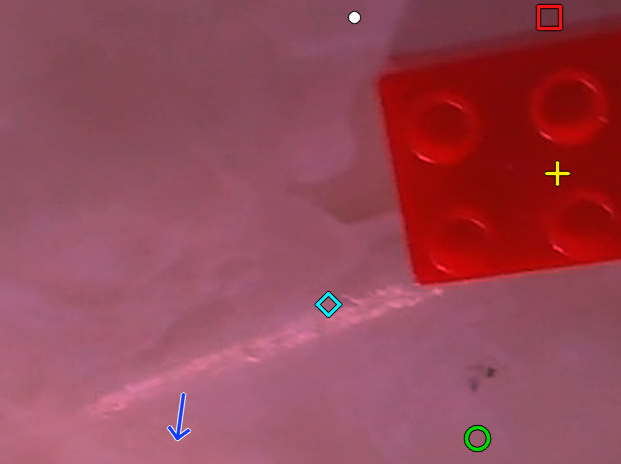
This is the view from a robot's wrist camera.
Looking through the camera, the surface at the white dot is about 5 inches away.
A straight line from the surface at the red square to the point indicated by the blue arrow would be 4 inches long.
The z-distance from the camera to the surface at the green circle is 6 inches.
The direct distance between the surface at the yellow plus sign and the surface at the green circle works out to 2 inches.
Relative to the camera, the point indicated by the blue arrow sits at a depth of 6 inches.
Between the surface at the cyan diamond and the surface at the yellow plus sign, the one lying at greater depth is the surface at the cyan diamond.
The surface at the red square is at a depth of 5 inches.
